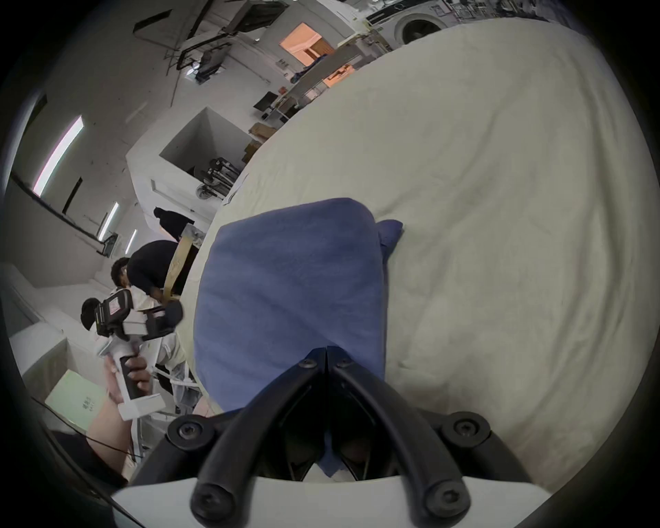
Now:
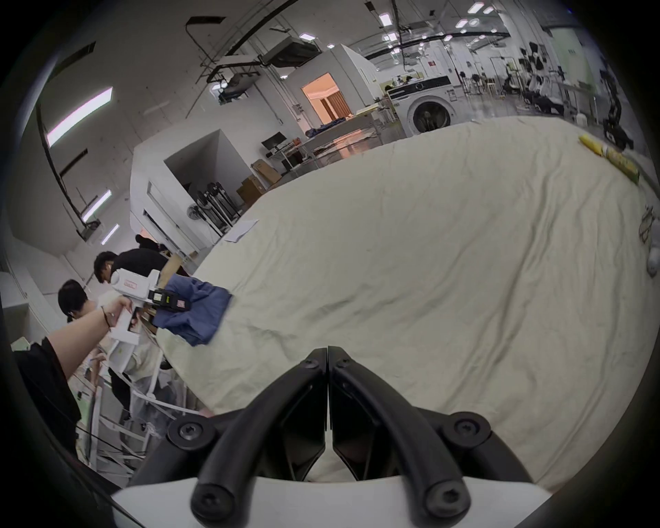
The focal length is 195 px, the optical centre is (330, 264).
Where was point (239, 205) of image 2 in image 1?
hidden
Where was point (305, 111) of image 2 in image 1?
[289, 64]
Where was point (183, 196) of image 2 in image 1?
[189, 181]
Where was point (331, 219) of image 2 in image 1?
[310, 139]
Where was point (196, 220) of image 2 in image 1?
[207, 198]
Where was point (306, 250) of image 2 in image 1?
[281, 182]
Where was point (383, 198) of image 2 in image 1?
[368, 97]
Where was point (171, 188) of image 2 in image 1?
[174, 178]
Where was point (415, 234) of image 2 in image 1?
[413, 113]
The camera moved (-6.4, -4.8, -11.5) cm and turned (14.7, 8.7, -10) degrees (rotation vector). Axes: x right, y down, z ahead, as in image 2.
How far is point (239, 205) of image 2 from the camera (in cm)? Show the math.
Same point in image 1: hidden, so can't triangulate
Estimated depth ≈ 584.2 cm
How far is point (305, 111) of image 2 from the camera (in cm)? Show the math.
Same point in image 1: (289, 64)
Lens distortion: too large to triangulate
Estimated depth ≈ 536.9 cm
